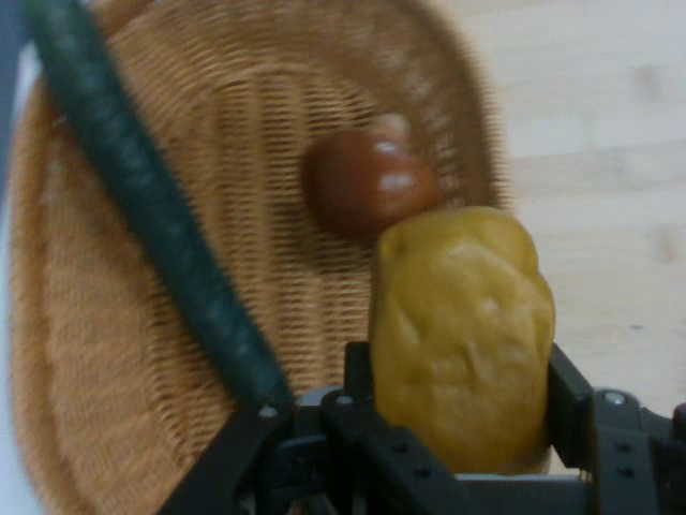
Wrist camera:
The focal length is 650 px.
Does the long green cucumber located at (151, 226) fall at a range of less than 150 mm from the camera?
Nope.
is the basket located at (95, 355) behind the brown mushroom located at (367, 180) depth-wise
Yep.
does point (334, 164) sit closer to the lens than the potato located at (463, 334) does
Nope.
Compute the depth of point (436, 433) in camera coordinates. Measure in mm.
About 147 mm.
